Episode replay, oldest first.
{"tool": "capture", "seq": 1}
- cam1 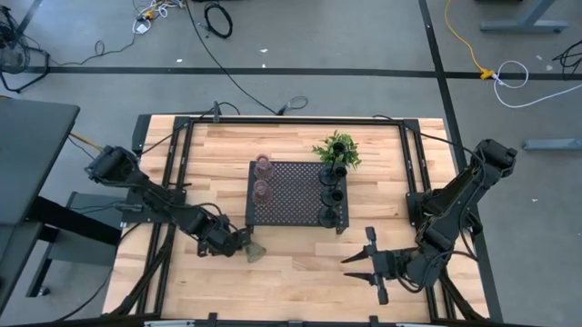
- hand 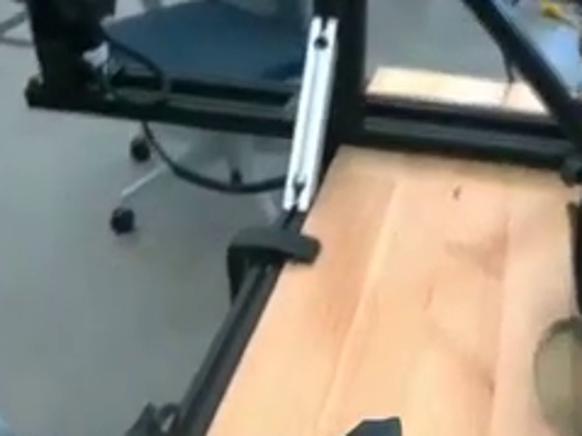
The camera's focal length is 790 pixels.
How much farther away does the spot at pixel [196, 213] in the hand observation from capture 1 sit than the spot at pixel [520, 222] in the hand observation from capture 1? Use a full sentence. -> Taking the spot at pixel [520, 222] in the hand observation from capture 1 as the reference, the spot at pixel [196, 213] in the hand observation from capture 1 is farther away by 1.64 metres.
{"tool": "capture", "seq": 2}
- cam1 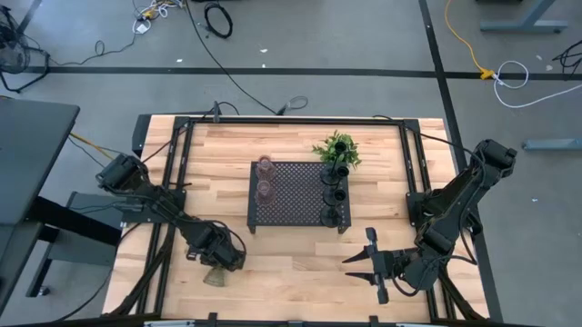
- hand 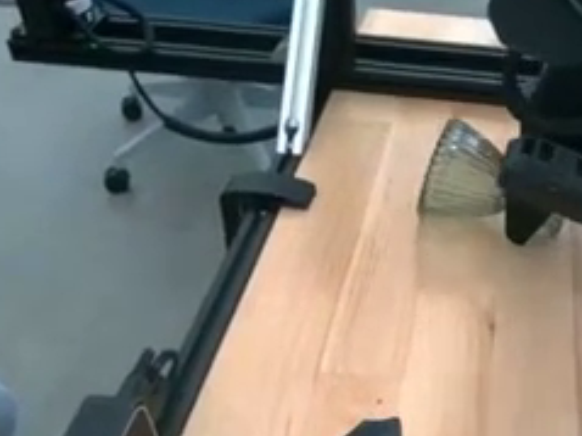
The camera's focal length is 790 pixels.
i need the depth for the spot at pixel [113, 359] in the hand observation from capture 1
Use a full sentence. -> By my estimate, the spot at pixel [113, 359] in the hand observation from capture 1 is 1.74 metres from the camera.
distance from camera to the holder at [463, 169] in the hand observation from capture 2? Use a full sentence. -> The distance between the lens and the holder at [463, 169] in the hand observation from capture 2 is 0.53 metres.
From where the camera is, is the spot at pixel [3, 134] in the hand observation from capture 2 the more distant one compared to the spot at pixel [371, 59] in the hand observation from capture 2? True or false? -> true
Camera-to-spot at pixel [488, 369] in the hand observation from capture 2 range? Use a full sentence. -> Relative to the camera, the spot at pixel [488, 369] in the hand observation from capture 2 sits at a depth of 0.42 metres.
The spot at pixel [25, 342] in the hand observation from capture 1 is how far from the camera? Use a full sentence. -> Measured from the camera, the spot at pixel [25, 342] in the hand observation from capture 1 is 1.80 metres away.
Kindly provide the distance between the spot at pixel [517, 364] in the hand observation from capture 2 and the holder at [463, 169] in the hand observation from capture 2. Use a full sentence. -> The Euclidean distance from the spot at pixel [517, 364] in the hand observation from capture 2 to the holder at [463, 169] in the hand observation from capture 2 measures 0.16 metres.
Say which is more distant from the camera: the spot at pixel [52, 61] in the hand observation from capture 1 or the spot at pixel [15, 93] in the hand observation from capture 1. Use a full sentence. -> Of the pair the spot at pixel [52, 61] in the hand observation from capture 1 and the spot at pixel [15, 93] in the hand observation from capture 1, the one farther out is the spot at pixel [15, 93] in the hand observation from capture 1.
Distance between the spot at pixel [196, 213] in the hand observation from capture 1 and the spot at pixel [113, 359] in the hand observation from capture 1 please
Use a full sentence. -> The 3D distance between the spot at pixel [196, 213] in the hand observation from capture 1 and the spot at pixel [113, 359] in the hand observation from capture 1 comes to 0.60 metres.
